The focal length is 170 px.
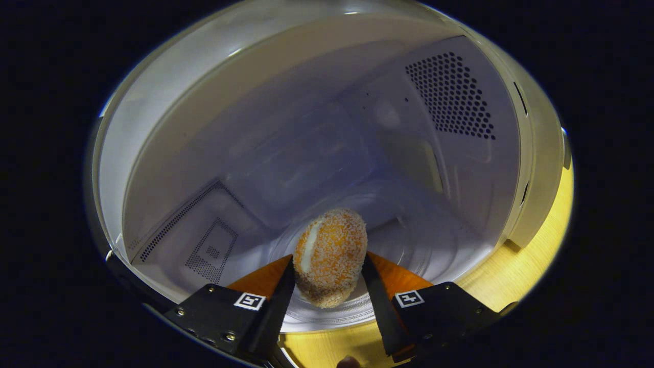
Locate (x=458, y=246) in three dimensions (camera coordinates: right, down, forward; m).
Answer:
(0.119, 0.061, 0.105)

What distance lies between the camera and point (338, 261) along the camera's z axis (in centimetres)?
10.4

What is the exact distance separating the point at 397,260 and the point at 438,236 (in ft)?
0.163

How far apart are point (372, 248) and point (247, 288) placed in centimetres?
13.0

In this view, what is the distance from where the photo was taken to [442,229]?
13.0 cm

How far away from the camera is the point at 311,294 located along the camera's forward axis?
0.104m

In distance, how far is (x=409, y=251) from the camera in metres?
0.134

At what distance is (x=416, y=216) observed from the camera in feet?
0.537

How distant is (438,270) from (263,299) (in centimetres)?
13.6

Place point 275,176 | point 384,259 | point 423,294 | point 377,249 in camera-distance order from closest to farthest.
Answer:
point 423,294, point 384,259, point 377,249, point 275,176

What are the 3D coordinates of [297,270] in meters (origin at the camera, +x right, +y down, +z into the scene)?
(-0.023, 0.073, 0.111)

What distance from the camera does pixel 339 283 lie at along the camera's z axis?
0.332 feet

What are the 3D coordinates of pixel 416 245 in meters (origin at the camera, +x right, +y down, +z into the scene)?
(0.087, 0.064, 0.136)

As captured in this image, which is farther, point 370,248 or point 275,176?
point 275,176

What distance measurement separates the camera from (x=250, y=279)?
0.277 feet

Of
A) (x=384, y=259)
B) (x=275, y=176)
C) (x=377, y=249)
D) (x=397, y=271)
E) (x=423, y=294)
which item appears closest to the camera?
(x=423, y=294)

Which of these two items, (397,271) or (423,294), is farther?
(397,271)

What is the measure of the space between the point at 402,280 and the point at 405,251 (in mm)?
61

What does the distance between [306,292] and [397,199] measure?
0.165 m

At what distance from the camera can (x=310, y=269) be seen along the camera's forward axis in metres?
0.106

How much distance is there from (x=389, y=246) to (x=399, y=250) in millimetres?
13

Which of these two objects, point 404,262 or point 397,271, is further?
point 404,262

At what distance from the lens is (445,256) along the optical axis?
0.351 ft
